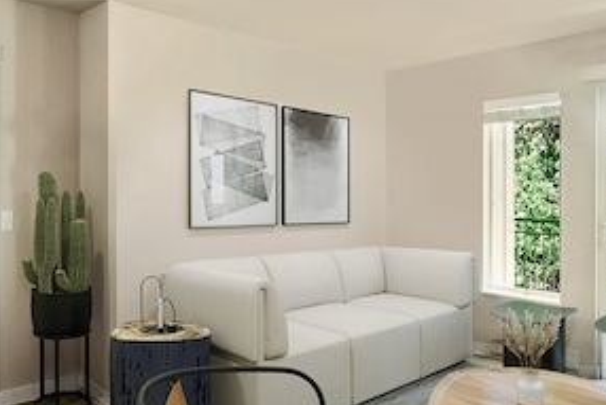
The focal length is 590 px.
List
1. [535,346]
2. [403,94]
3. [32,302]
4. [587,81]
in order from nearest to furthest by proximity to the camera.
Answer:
[535,346]
[32,302]
[587,81]
[403,94]

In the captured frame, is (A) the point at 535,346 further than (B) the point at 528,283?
No

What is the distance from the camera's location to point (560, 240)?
432cm

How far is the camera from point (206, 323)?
3.36m

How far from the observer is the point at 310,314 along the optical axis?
4.06m

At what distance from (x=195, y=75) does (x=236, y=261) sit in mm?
1292

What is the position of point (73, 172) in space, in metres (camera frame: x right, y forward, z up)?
(-1.52, 4.11, 0.16)

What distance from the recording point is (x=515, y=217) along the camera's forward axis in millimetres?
4792

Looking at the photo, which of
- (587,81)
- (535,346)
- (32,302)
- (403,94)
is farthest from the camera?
(403,94)

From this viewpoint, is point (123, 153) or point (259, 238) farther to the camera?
point (259, 238)

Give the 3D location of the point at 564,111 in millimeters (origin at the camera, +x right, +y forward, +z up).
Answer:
(1917, 4341, 636)

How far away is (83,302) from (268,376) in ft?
4.28

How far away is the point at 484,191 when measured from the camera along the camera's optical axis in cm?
486

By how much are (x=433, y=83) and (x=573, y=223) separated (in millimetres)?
1754

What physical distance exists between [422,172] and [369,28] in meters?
1.49

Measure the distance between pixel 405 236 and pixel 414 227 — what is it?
0.40 feet

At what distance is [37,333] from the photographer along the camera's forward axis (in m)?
3.52

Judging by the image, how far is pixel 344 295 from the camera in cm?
460

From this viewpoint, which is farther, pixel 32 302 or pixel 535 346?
pixel 32 302

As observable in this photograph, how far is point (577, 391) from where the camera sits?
2653 mm

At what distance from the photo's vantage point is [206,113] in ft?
13.9

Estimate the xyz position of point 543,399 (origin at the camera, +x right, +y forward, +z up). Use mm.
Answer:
(1096, 2493, -894)

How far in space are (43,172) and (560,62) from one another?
3641mm
